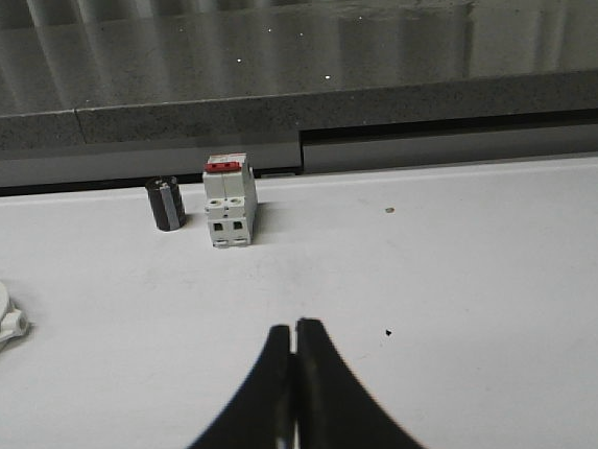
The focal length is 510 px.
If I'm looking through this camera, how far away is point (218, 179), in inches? ~17.4 inches
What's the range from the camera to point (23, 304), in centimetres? ~41.8 centimetres
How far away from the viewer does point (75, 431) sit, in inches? ~12.0 inches
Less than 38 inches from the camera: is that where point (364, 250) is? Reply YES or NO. YES
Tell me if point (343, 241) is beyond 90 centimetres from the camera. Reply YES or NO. NO
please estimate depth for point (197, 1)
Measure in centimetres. ~103.0 centimetres
